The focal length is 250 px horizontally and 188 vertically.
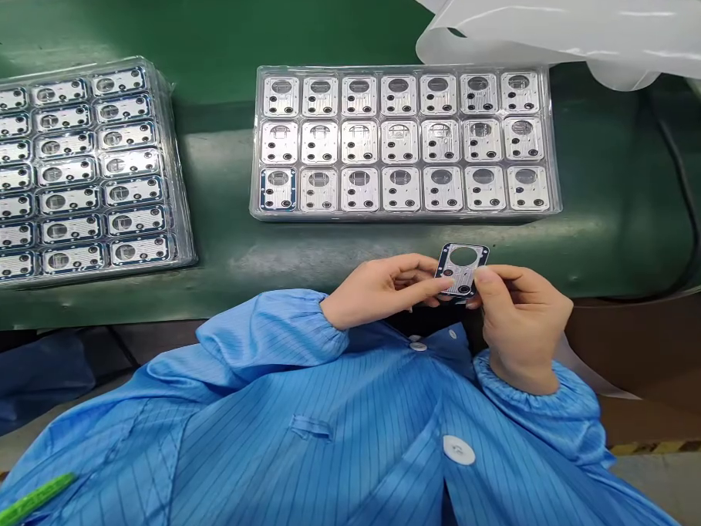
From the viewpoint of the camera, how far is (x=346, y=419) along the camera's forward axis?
0.167 metres

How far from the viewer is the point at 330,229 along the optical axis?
0.283 m

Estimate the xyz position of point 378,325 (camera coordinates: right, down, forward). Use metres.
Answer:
(0.037, 0.114, 0.341)

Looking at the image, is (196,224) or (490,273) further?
(196,224)

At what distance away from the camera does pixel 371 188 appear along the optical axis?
269 millimetres

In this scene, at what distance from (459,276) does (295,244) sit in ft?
0.572

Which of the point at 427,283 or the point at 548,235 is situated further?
the point at 548,235

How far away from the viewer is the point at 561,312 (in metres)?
0.203

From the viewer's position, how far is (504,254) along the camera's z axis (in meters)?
0.289

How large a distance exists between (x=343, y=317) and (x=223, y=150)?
0.291 metres

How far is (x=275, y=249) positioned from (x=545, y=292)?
258 millimetres

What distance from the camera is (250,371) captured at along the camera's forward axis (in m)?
0.203

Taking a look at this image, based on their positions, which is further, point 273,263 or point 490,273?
point 273,263

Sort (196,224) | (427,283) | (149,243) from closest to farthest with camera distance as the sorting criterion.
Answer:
1. (427,283)
2. (149,243)
3. (196,224)

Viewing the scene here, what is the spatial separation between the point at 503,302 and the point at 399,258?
9.4cm

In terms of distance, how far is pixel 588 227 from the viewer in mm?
300

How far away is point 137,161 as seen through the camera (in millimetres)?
257

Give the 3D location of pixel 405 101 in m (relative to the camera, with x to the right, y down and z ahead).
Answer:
(0.061, -0.240, 0.281)

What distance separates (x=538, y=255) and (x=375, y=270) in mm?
203

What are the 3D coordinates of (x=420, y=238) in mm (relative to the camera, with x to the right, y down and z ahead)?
(79, -36, 288)

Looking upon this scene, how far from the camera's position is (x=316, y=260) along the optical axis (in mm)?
278

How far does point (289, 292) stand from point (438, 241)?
0.182 meters

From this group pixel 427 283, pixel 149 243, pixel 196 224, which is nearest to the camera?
pixel 427 283
